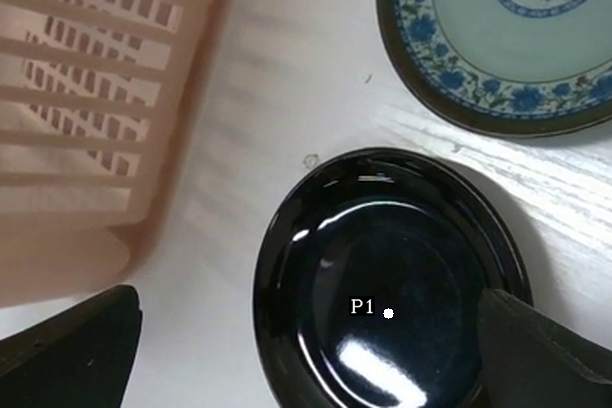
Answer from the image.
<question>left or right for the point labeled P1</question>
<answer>right</answer>
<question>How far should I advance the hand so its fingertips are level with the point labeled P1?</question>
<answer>6.3 centimetres</answer>
